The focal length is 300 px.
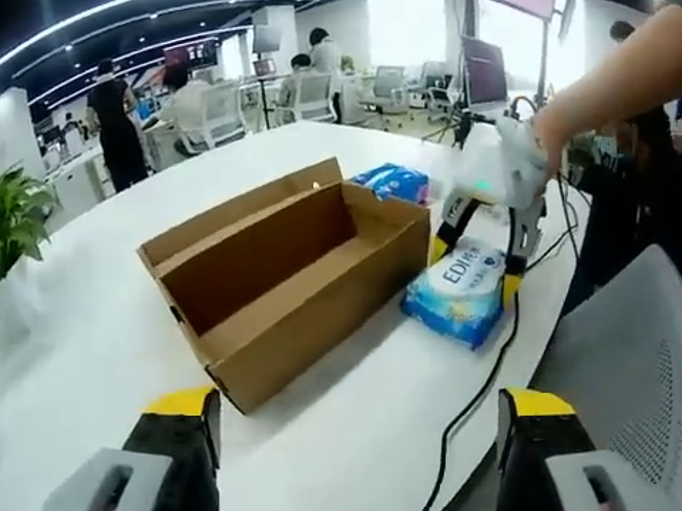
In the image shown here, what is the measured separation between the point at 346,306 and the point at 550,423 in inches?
9.30

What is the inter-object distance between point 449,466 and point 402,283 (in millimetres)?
223

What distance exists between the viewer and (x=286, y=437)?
234 mm

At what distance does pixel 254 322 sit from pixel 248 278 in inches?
2.26

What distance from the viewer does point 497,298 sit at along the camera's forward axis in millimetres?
281

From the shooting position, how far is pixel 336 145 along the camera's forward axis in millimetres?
886

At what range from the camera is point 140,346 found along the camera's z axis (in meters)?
0.324

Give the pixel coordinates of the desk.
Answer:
[94,342]

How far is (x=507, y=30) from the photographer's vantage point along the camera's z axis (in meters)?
2.909

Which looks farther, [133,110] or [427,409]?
[133,110]

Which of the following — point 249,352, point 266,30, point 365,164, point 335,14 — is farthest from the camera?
point 335,14

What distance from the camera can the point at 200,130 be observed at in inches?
83.36

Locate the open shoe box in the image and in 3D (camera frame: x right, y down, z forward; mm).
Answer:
(286, 271), at (-74, 21, 406)

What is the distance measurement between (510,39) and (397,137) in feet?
13.302

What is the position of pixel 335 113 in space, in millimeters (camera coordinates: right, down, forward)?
(-77, -1634, 3182)

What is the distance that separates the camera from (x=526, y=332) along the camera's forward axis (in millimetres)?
296

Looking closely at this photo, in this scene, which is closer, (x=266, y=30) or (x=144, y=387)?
(x=144, y=387)

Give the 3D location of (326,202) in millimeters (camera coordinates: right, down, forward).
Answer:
(-21, -75, 426)

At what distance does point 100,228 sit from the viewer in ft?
2.089
